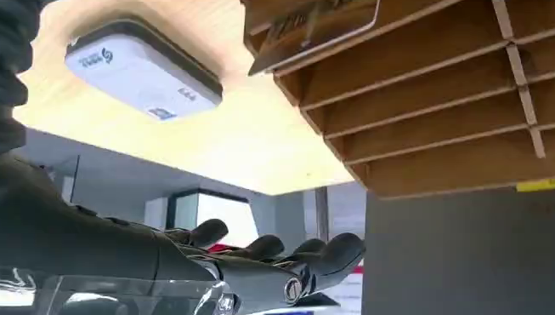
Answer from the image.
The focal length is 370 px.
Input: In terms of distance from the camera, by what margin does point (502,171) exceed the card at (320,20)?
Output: 5.4 cm
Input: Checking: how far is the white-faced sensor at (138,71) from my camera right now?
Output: 29.4 cm
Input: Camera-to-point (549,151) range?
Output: 18.7 cm
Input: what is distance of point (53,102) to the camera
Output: 40.5 cm
